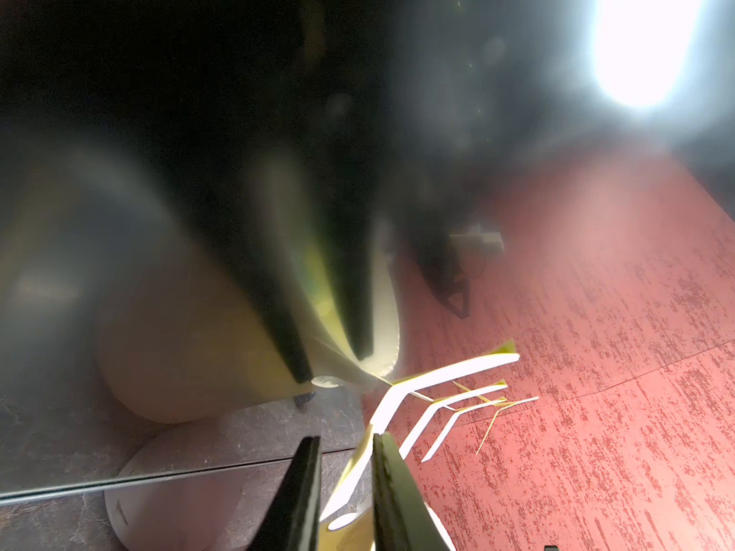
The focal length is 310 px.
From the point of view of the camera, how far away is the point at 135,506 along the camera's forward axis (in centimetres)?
31.9

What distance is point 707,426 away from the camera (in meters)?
0.64

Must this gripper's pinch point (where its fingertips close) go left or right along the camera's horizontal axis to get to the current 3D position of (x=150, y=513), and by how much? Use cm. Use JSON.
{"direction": "left", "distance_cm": 23.6}

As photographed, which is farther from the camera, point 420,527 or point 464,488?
point 464,488

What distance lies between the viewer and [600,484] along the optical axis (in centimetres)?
67.6

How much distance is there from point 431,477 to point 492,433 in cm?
18.9

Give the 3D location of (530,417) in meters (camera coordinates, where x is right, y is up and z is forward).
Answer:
(0.384, -0.315, 0.762)

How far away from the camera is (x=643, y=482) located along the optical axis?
0.65m

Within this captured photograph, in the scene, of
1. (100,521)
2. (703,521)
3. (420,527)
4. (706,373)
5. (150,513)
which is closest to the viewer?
(420,527)

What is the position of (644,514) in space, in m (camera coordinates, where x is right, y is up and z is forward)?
(0.533, -0.433, 0.637)

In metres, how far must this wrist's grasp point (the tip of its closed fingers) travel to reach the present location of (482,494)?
0.83

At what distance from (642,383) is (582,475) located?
0.22 meters

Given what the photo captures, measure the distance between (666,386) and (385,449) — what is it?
0.87 meters

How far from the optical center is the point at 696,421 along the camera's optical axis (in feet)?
2.13

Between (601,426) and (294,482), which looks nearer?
(294,482)

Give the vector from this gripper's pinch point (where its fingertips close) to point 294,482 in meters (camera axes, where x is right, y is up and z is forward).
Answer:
(-0.011, 0.004, -0.023)

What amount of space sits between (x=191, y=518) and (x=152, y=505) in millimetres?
56

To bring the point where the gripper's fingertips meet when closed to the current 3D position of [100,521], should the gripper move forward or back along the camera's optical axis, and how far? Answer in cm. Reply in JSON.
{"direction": "forward", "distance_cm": 20.0}

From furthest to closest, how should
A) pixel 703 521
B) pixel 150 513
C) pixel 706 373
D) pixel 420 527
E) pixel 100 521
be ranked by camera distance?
pixel 706 373 → pixel 703 521 → pixel 150 513 → pixel 100 521 → pixel 420 527

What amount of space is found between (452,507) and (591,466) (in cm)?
31.6

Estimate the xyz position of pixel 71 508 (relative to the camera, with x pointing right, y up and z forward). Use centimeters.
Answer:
(-28.6, -21.1, 28.0)

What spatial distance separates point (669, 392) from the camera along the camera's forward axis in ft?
2.23

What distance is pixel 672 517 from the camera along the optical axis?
2.037 feet

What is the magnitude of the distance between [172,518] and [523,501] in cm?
71.4

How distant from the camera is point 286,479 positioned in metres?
0.07

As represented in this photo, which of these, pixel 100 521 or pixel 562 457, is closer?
pixel 100 521

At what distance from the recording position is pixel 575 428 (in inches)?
28.43
